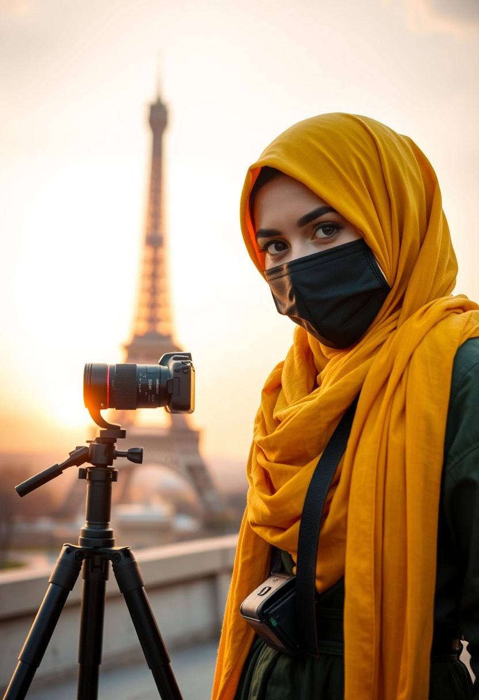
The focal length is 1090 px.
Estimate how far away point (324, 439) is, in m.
1.527
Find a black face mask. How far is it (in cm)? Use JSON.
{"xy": [330, 292], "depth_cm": 154.9}
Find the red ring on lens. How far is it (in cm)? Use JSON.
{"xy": [107, 385], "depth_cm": 186.6}
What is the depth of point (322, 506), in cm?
147.3
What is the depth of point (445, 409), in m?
1.411
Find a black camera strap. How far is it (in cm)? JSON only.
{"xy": [312, 531], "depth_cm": 147.8}
